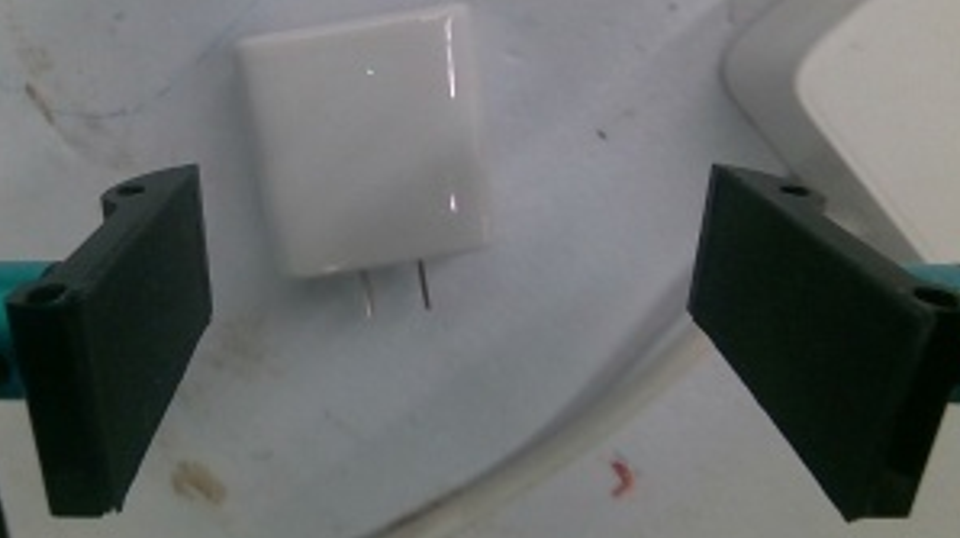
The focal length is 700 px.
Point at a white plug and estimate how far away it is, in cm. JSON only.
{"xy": [368, 159], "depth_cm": 16.0}
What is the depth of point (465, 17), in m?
0.151
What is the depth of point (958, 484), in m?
0.185
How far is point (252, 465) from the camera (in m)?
0.183
